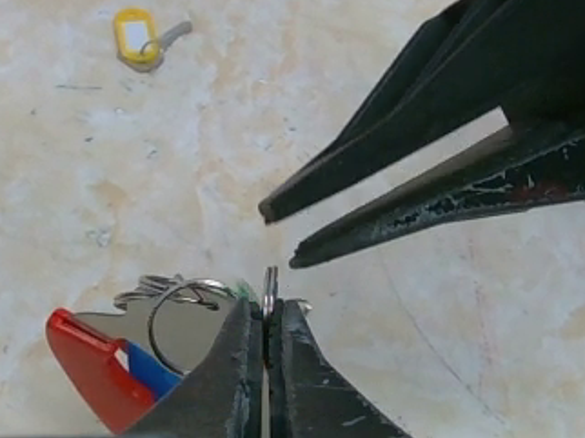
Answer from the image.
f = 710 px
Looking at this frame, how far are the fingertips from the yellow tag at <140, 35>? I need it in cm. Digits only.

30.6

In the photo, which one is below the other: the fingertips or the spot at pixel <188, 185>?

the fingertips

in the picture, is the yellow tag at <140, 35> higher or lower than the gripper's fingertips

higher

